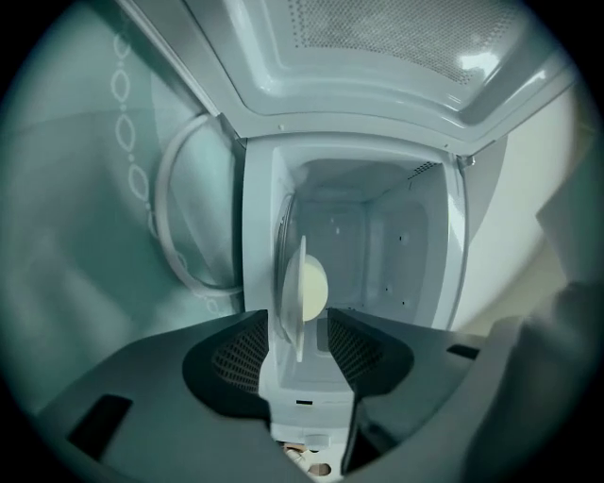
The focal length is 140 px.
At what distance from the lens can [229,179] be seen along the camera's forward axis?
0.125m

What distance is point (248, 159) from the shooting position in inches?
4.70

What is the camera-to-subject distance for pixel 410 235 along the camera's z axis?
18.8 centimetres

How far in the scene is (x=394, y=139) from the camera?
0.100 metres

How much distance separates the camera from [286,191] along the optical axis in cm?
16.8

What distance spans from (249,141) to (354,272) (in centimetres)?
37.6

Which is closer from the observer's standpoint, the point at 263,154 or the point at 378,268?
the point at 263,154

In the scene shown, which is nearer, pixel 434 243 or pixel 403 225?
pixel 434 243

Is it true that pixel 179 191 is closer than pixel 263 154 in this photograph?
Yes

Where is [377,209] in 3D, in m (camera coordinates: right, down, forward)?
(0.176, -0.075, 0.306)

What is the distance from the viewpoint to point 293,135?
0.112 m

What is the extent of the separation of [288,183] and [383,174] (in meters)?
0.132

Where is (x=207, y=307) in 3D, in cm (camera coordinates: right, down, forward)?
(-7.8, 5.3, 9.9)

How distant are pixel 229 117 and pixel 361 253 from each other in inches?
15.24

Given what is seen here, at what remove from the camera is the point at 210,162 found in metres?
0.097

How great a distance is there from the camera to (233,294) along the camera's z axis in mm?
136

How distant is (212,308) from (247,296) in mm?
35

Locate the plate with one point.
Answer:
(297, 283)
